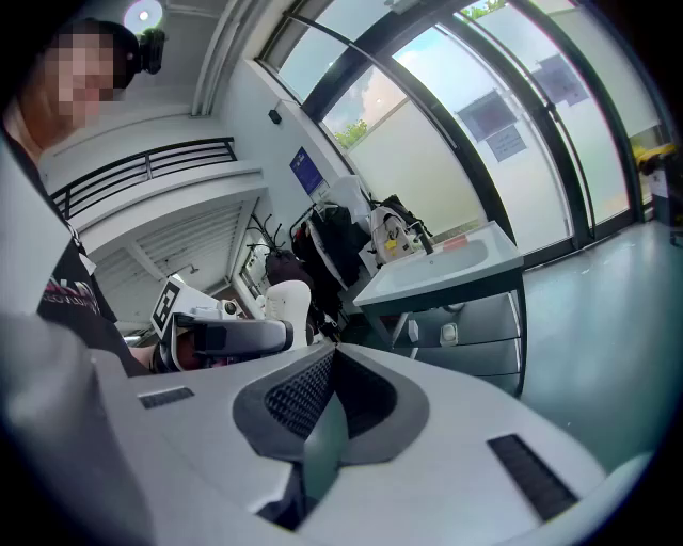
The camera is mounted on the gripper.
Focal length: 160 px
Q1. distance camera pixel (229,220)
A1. 9.0 ft

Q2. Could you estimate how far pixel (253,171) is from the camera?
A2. 6.6 ft

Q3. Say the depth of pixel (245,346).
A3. 0.4 ft

